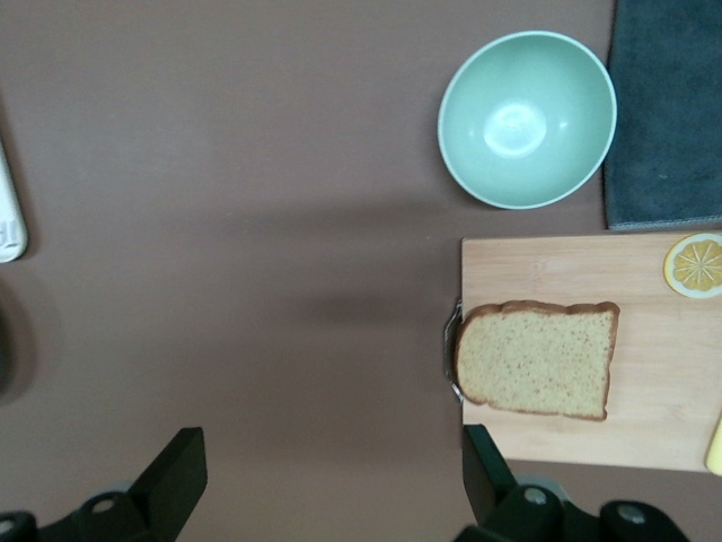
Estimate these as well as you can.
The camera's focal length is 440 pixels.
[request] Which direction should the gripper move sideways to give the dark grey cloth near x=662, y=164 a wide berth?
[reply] Left.
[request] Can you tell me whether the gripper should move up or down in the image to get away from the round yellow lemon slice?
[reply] Down.
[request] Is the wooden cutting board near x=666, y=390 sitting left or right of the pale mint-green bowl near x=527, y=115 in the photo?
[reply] Right.
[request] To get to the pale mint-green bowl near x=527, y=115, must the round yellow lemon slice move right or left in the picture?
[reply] Left.
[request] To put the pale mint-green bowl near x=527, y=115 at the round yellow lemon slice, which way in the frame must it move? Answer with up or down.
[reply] Down.
